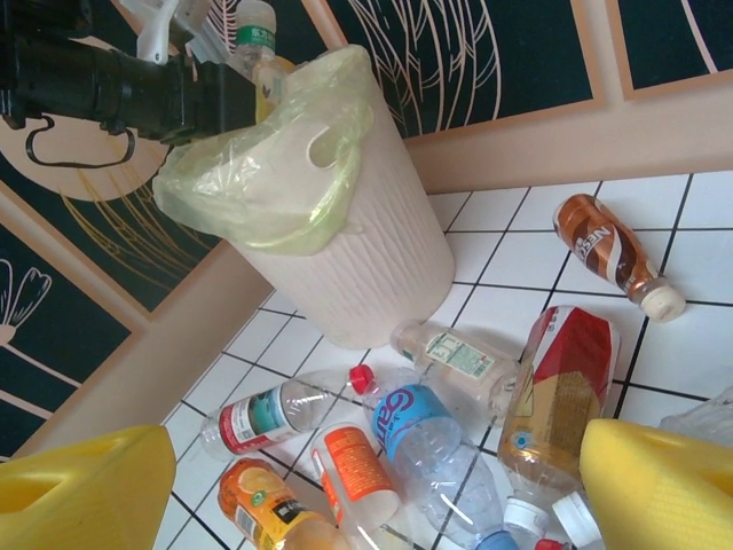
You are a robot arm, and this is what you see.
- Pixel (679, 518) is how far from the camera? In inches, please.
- 2.5 in.
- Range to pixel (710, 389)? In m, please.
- 0.356 m.
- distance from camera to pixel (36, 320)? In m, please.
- 0.654 m.
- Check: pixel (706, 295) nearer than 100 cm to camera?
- Yes.
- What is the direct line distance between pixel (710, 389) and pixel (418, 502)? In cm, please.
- 25.0 cm.
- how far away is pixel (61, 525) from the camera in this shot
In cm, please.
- 6.2 cm.
